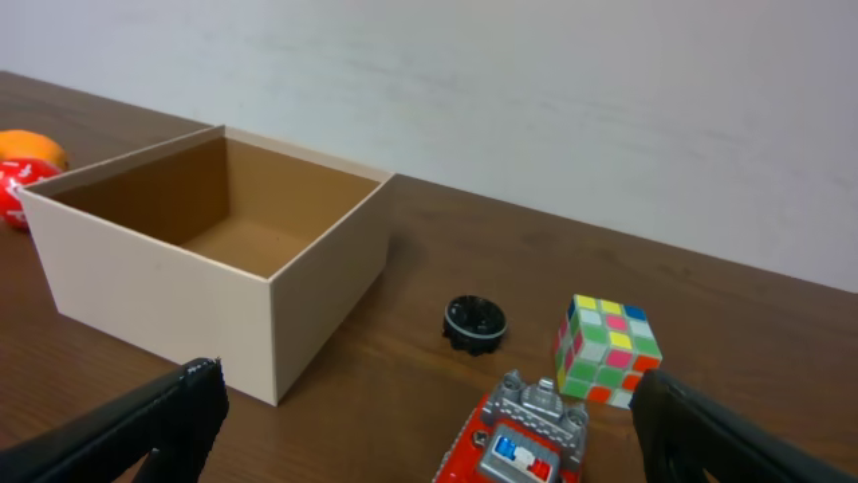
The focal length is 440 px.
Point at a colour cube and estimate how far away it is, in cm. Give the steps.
Location: (606, 348)
Edge pixels: (557, 340), (659, 364)
Apparent size = √((659 - 557)² + (364 - 340)²) = 105 px
True size ≈ 7.5 cm
Depth = focal length · true size / apparent size = 440 · 7.5 / 105 = 31.4 cm
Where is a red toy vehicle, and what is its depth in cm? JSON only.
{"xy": [523, 436], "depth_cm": 21.4}
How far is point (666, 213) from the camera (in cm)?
56.8
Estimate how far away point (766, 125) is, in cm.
49.4
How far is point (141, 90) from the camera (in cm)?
70.8
